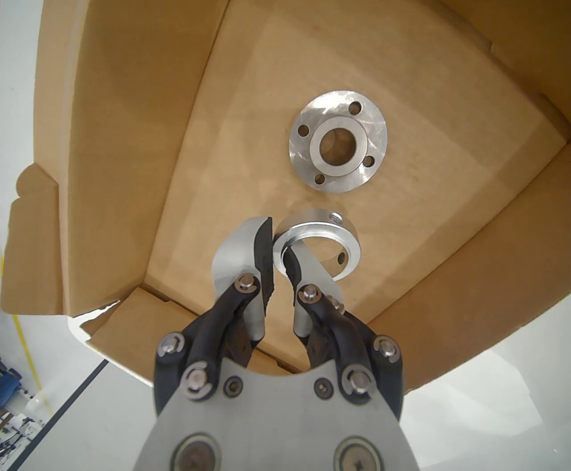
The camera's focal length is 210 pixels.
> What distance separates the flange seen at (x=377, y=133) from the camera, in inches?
The z-distance from the camera to the flange seen at (x=377, y=133) is 4.6 inches.
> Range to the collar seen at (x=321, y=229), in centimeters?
The range from the camera to the collar seen at (x=321, y=229) is 11.1 centimeters.
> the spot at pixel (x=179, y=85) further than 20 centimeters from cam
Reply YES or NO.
NO
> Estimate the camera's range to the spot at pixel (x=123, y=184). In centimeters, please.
From the lens, the spot at pixel (x=123, y=184) is about 13.4 centimeters away.
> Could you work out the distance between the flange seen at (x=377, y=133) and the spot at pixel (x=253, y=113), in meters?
distance from the flange seen at (x=377, y=133) to the spot at pixel (x=253, y=113) is roughly 0.074 meters
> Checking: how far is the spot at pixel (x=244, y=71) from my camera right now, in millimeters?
Seen from the camera, the spot at pixel (x=244, y=71) lies at a depth of 122 millimeters.
